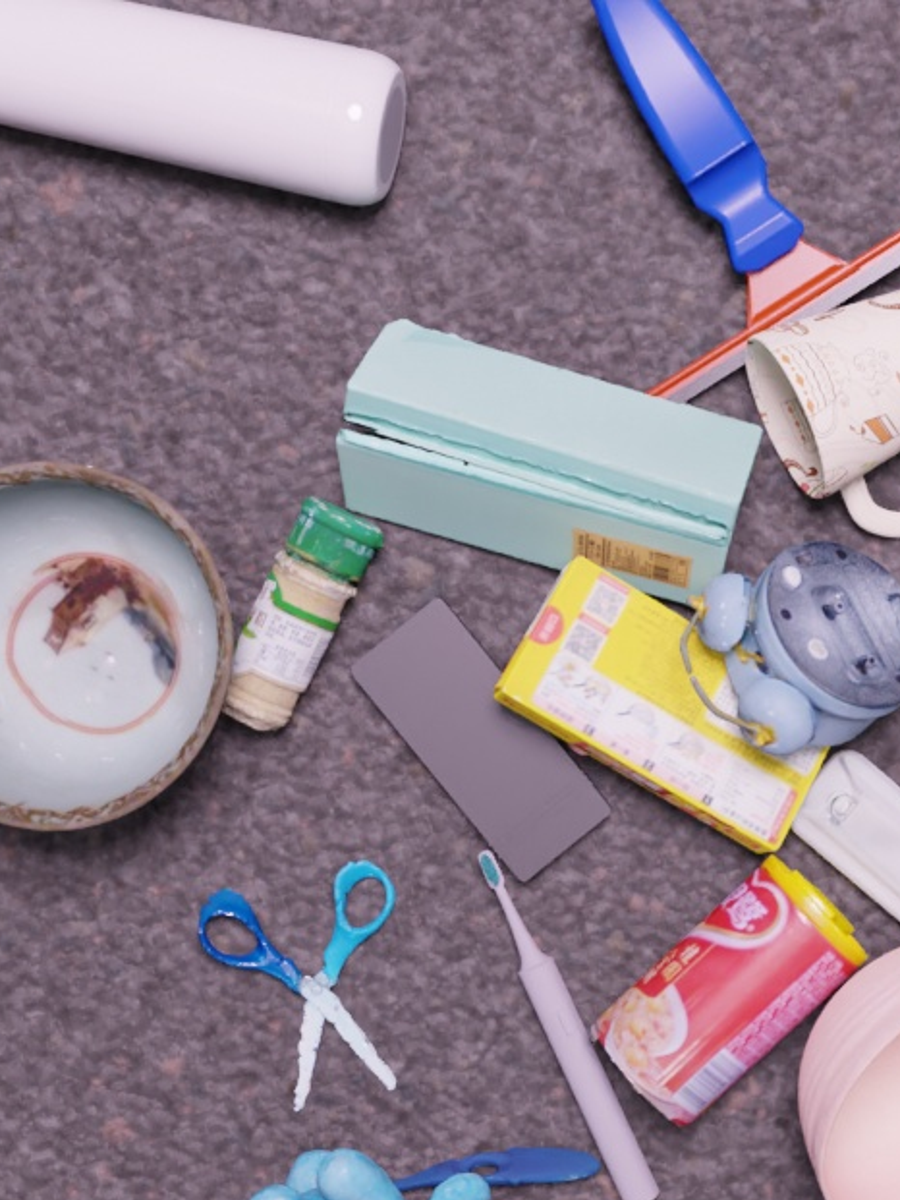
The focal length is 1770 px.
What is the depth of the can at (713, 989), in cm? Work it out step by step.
Edge pixels: (632, 1088), (831, 901)
Physical span ≈ 12.9 cm
Span in the image = √((831 - 632)² + (1088 - 901)²) = 273 px
Depth = focal length × physical span / span in the image = 1770 × 12.9 / 273 = 83.6 cm
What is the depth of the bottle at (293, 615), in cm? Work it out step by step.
Edge pixels: (349, 511), (242, 724)
Physical span ≈ 11.3 cm
Span in the image = √((349 - 242)² + (724 - 511)²) = 238 px
Depth = focal length × physical span / span in the image = 1770 × 11.3 / 238 = 84.0 cm
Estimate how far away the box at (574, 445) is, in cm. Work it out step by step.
Edge pixels: (344, 404), (736, 522)
Physical span ≈ 19.2 cm
Span in the image = √((736 - 344)² + (522 - 404)²) = 409 px
Depth = focal length × physical span / span in the image = 1770 × 19.2 / 409 = 83.1 cm
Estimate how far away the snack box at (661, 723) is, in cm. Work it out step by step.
Edge pixels: (529, 623), (811, 786)
Physical span ≈ 15.2 cm
Span in the image = √((811 - 529)² + (786 - 623)²) = 326 px
Depth = focal length × physical span / span in the image = 1770 × 15.2 / 326 = 82.5 cm
